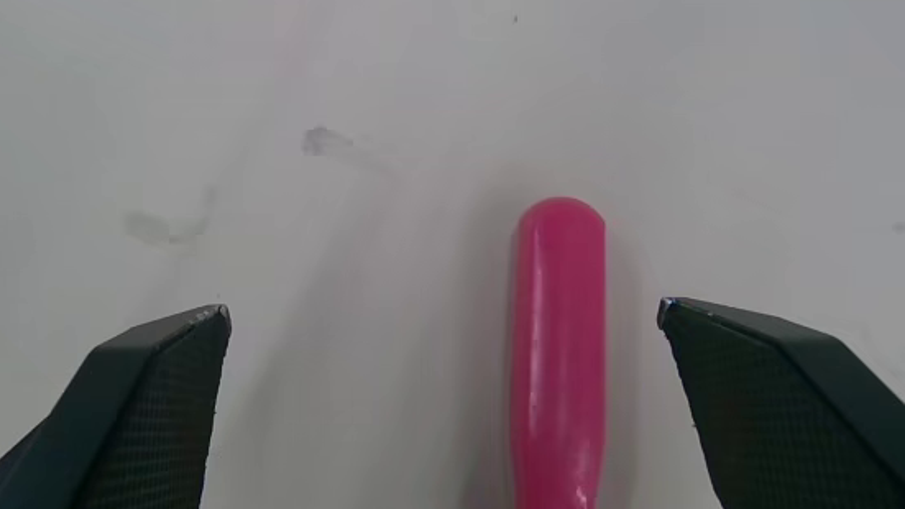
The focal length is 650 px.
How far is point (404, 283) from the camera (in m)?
0.16
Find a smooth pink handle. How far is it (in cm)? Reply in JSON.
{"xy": [560, 284], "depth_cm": 13.9}
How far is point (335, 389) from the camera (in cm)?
14.9
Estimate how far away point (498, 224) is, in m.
0.16
